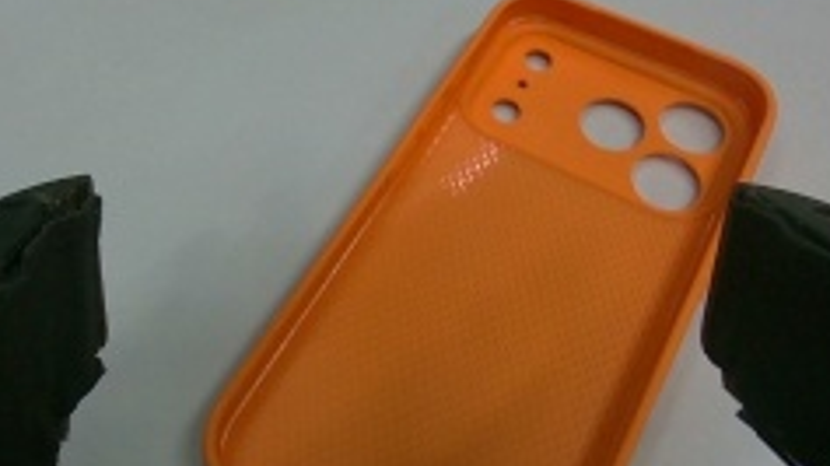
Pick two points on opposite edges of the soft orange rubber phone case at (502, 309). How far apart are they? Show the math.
Real size ≈ 7.7 cm
Edge pixels: (333, 235), (660, 378)
Size in pixels = √((660 - 333)² + (378 - 235)²) = 357 px
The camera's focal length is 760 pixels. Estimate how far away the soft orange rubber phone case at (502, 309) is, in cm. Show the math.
Distance = focal length · real size / size in pixels = 760 · 7.7 / 357 = 16.4 cm
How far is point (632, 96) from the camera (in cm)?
20.2
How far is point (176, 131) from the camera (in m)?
0.20
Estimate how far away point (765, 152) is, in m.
0.19
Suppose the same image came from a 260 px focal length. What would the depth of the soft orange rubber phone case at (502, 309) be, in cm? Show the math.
Distance = focal length · real size / size in pixels = 260 · 7.7 / 357 = 5.6 cm
